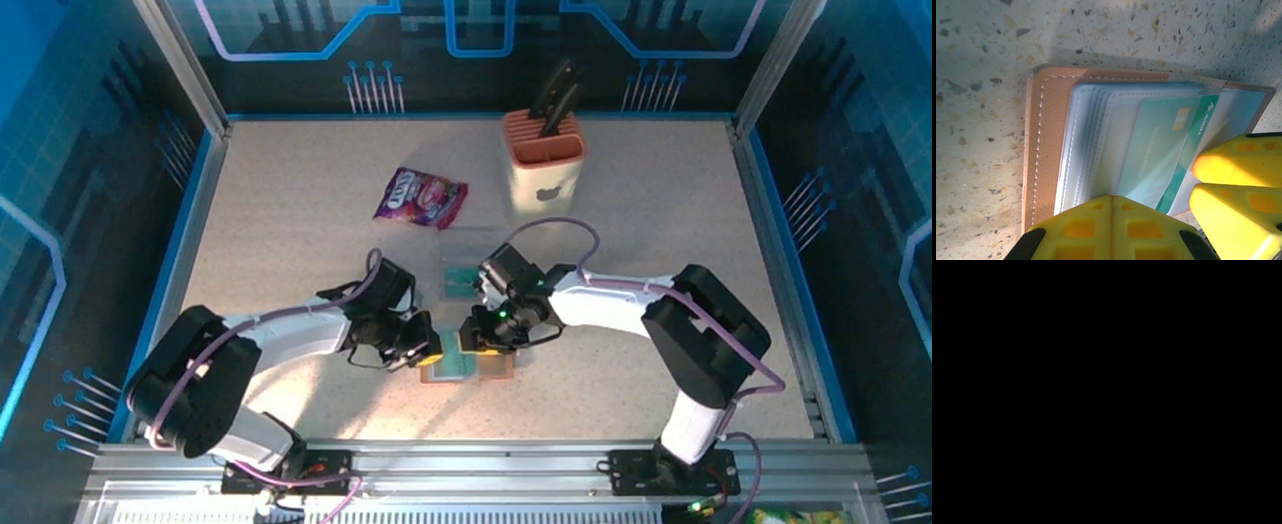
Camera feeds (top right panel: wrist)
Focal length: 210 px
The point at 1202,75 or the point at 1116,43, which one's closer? point at 1116,43
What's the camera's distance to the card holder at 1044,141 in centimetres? 7
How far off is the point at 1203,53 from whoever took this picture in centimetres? 10
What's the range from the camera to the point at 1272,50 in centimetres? 14
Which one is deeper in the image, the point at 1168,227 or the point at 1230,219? point at 1230,219
